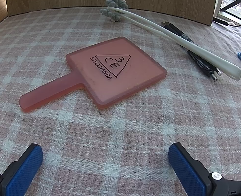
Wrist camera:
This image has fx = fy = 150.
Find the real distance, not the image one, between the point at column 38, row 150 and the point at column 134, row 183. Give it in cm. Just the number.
7.5
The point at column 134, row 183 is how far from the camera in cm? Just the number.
9.7
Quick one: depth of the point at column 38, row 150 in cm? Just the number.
9.4
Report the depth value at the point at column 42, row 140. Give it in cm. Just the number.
11.1
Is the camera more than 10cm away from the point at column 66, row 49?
Yes
